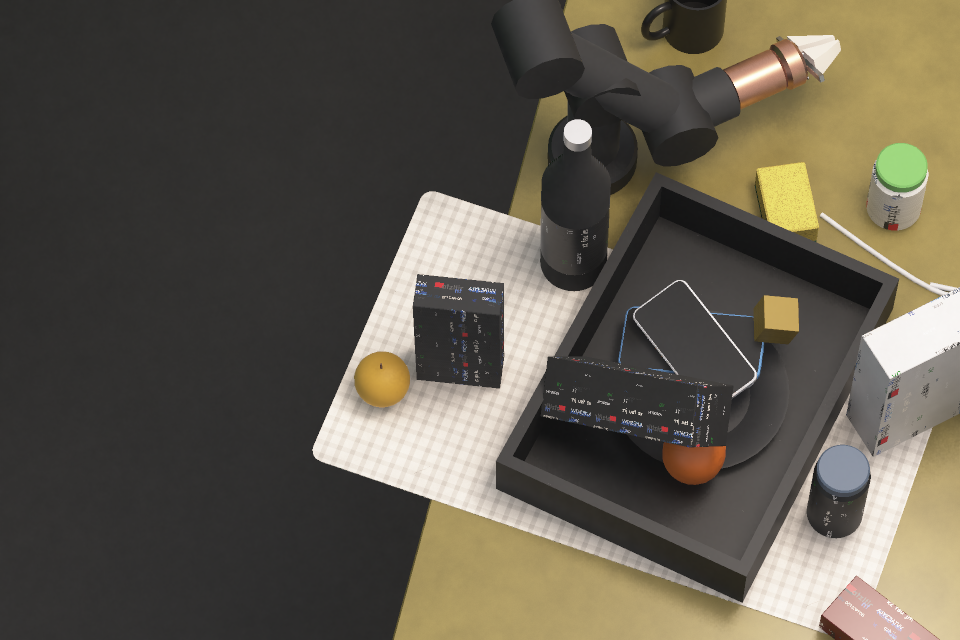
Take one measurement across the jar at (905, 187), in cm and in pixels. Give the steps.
True size ≈ 6.1 cm
Endpoints: (870, 181), (924, 191)
Size in pixels = sqrt((924 - 870)^2 + (191 - 181)^2) = 55 px
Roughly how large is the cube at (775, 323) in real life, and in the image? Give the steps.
True size ≈ 5.0 cm
Endpoints: (773, 342), (778, 297)
Size in pixels = sqrt((778 - 773)^2 + (342 - 297)^2) = 45 px
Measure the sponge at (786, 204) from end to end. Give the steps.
True size ≈ 6.2 cm
Endpoints: (760, 210), (812, 199)
Size in pixels = sqrt((812 - 760)^2 + (210 - 199)^2) = 53 px
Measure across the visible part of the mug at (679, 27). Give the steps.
True size ≈ 9.9 cm
Endpoints: (641, 27), (723, 27)
Size in pixels = 723 - 641 = 82 px
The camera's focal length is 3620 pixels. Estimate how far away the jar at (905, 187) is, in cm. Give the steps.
Distance from the camera = focal length * true size / size in pixels = 3620 * 6.1 / 55 = 401.5 cm
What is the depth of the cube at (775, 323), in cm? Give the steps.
Distance from the camera = focal length * true size / size in pixels = 3620 * 5.0 / 45 = 402.2 cm
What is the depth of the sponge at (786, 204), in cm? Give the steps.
Distance from the camera = focal length * true size / size in pixels = 3620 * 6.2 / 53 = 423.5 cm
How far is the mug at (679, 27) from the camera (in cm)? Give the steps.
Distance from the camera = focal length * true size / size in pixels = 3620 * 9.9 / 82 = 437.0 cm
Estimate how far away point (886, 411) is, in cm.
390.4
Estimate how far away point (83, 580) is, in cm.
480.2
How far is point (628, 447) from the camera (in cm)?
401.1
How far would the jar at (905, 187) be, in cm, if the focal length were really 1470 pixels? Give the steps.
Distance from the camera = focal length * true size / size in pixels = 1470 * 6.1 / 55 = 163.0 cm
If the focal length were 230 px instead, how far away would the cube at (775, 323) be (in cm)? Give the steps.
Distance from the camera = focal length * true size / size in pixels = 230 * 5.0 / 45 = 25.6 cm
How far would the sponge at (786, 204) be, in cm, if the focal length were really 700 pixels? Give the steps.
Distance from the camera = focal length * true size / size in pixels = 700 * 6.2 / 53 = 81.9 cm
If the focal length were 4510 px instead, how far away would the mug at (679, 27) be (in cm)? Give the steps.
Distance from the camera = focal length * true size / size in pixels = 4510 * 9.9 / 82 = 544.5 cm
